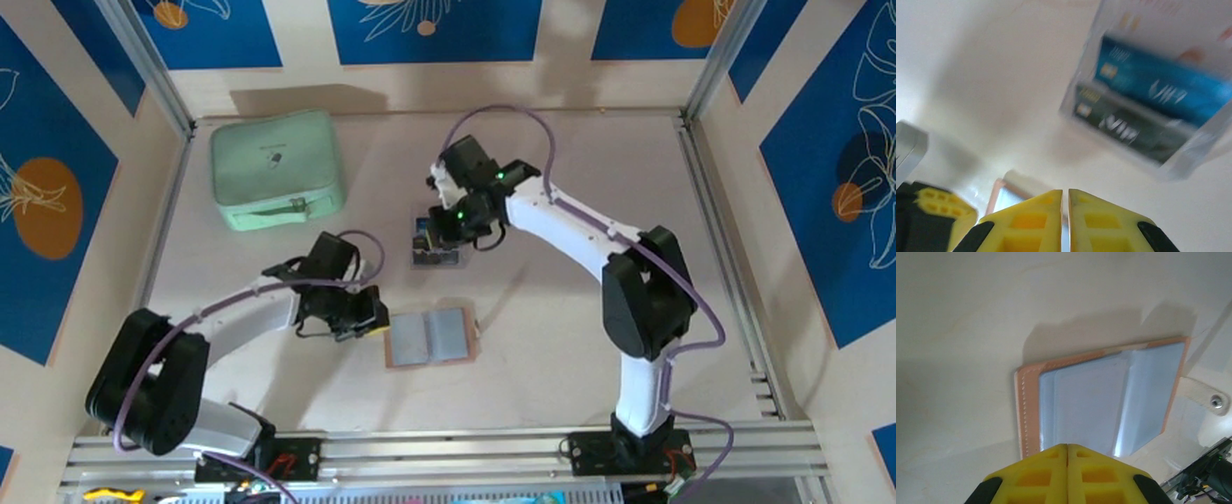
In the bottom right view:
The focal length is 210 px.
Input: Say whether the card holder at 1106,399 is left of the gripper. Write 1 for yes and 0 for no.
Output: 0
Input: Tell me how much farther the gripper must advance to line up with the card holder at 1106,399. Measure in inches. No need to be exact.
Output: Approx. 2 in.
